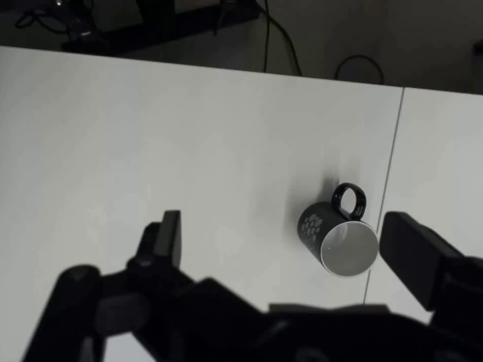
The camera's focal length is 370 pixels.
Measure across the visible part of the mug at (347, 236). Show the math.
True size ~ 11.5 cm
Endpoints: (322, 202), (369, 267)
Apparent size = sqrt((369 - 322)**2 + (267 - 202)**2) = 80 px
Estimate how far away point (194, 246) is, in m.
0.583
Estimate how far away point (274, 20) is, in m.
1.258
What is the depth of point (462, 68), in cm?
133.6
